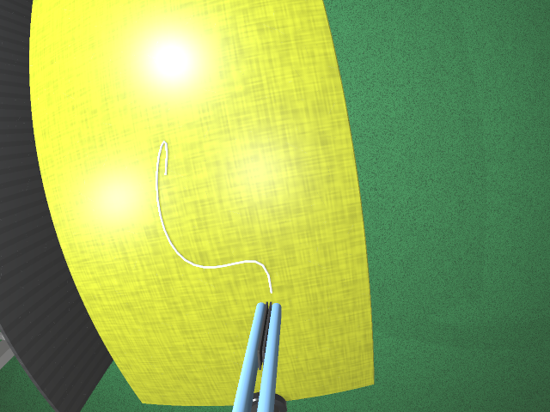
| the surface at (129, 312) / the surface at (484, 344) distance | 185.8 cm |
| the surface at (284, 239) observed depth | 41.4 cm |
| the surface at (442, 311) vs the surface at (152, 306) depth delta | 74.0 cm |
